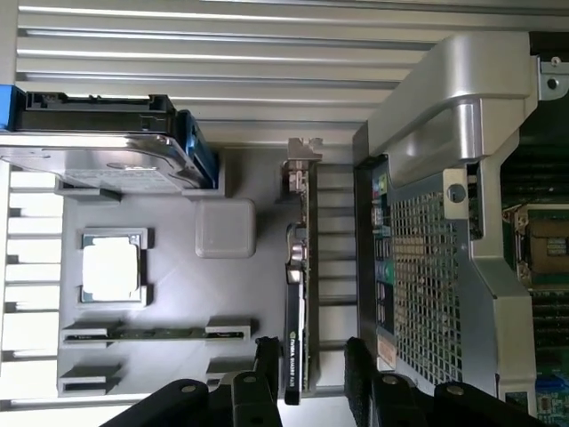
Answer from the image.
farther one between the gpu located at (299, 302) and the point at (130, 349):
the point at (130, 349)
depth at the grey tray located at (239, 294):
30.2 centimeters
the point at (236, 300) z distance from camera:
30.2 centimeters
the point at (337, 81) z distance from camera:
32.6 centimeters
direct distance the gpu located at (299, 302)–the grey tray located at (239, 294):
8.8 centimeters
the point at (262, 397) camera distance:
8.7 centimeters
